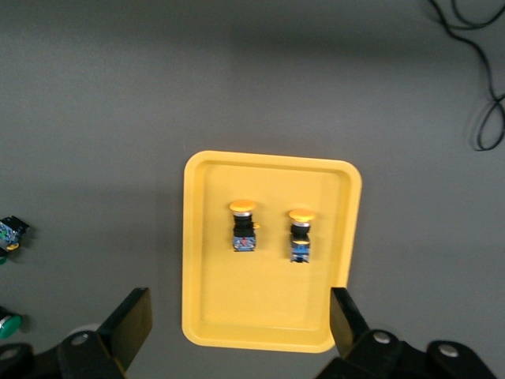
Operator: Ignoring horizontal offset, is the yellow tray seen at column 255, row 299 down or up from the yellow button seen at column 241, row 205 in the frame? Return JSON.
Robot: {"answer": "down"}
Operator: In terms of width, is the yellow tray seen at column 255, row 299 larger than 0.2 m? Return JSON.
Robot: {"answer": true}
